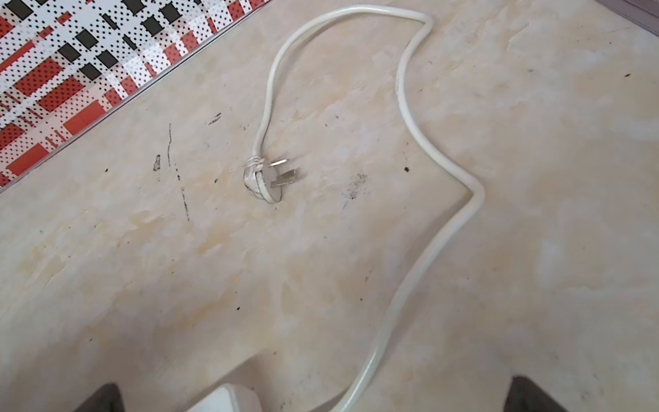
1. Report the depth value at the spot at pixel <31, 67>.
Its depth is about 19.1in.
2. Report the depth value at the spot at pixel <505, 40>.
Its depth is about 11.4in.
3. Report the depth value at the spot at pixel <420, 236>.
Its depth is about 9.6in.
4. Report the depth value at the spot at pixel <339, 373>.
Its depth is about 8.7in.
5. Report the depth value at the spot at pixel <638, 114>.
Its depth is about 8.9in.
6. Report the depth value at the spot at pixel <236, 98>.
Its depth is about 15.6in.
